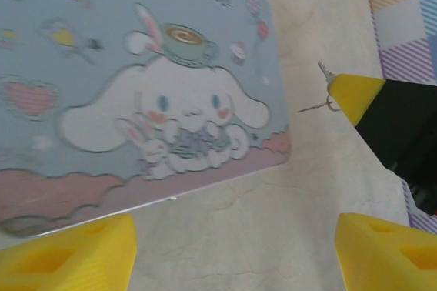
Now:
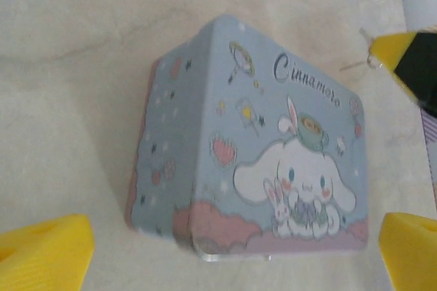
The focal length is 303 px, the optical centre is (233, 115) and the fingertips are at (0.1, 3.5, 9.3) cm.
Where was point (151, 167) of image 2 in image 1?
out of view
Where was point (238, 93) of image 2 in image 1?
[39, 13]
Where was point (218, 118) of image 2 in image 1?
[8, 53]
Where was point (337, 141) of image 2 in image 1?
[231, 48]
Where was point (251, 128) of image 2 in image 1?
[77, 58]
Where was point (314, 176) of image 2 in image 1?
[201, 98]
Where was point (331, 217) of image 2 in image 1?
[236, 138]
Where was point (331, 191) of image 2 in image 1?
[231, 109]
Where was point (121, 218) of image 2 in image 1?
out of view
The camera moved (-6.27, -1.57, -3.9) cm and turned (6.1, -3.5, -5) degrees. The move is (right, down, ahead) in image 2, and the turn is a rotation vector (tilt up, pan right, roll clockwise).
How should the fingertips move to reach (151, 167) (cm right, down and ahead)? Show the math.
Match in image 1: out of view, so can't triangulate
Depth ≈ 17.7 cm
Right of the camera = (x - centre x) × depth / focal length = (151 - 233) × 17.7 / 303 = -4.8 cm
Down from the camera = (y - centre y) × depth / focal length = (167 - 115) × 17.7 / 303 = 3.0 cm
From the fingertips = (right, down, depth) - fingertips = (-4.8, 3.0, 17.7) - (0.1, 3.5, 9.3) = (-4.9, -0.5, 8.4) cm
If I closed now, would that point be between the fingertips? no
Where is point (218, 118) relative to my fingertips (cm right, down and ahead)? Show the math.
Match in image 1: (8, 53)
Lens distortion: small
Without the rotation = (8, 53) rotated by (-6.1, 3.5, 5) degrees = (44, 70)
Shift in x = 44 - 218 = -174 px
Pixels from centre = 44 - 233 = -189 px
Depth = (focal length × move right - pixels from centre × move ahead) / shift = (303 × (-6.27) - (-189) × (-3.9)) / (-174) = (-1899.81 - 737.1) / (-174) = -2636.91 / (-174) = 15.2 cm
Right of the camera = (x - centre x) × depth / focal length = (218 - 233) × 15.2 / 303 = -0.8 cm
Down from the camera = (y - centre y) × depth / focal length = (118 - 115) × 15.2 / 303 = 0.2 cm
From the fingertips = (right, down, depth) - fingertips = (-0.8, 0.2, 15.2) - (0.1, 3.5, 9.3) = (-0.9, -3.3, 5.9) cm
If I closed now, would that point be between the fingertips? no
